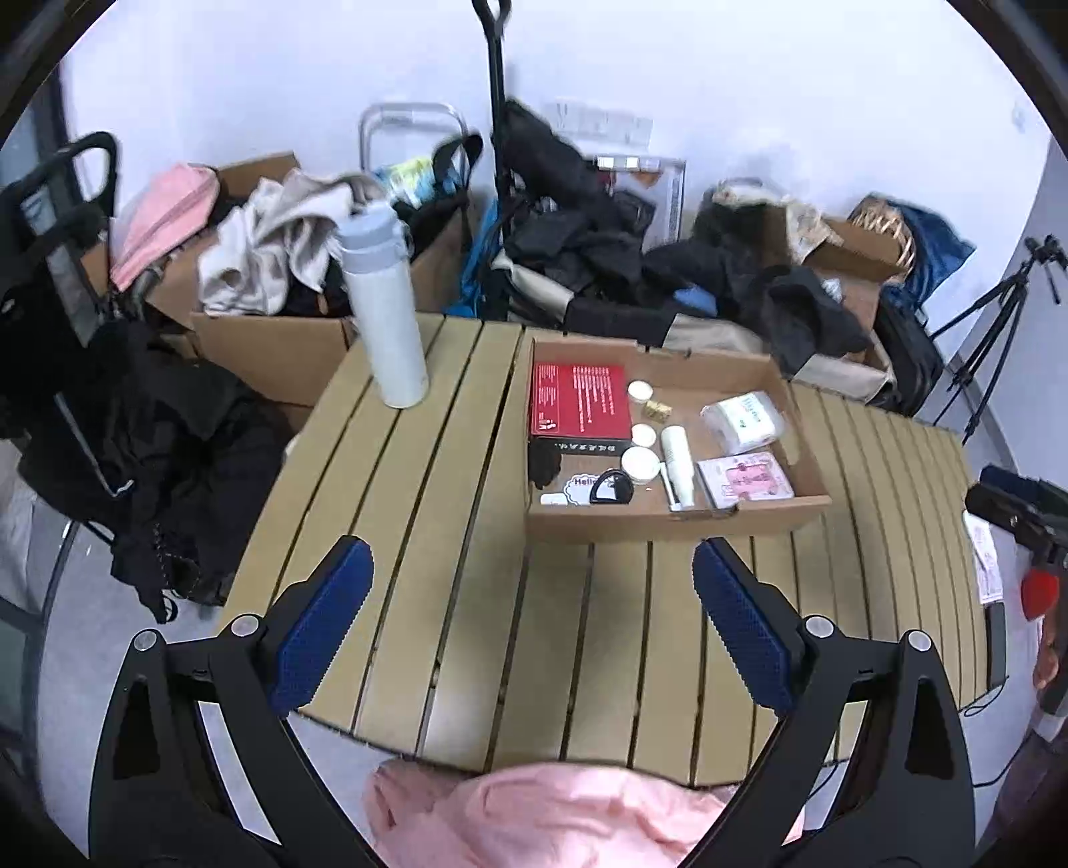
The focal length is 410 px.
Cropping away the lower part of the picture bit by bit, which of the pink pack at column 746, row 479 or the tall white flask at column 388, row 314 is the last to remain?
the tall white flask
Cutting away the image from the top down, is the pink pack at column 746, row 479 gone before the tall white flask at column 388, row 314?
no
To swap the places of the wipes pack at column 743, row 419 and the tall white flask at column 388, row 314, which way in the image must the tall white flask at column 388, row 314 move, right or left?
right
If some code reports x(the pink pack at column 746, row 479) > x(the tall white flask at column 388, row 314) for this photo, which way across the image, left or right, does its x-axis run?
right
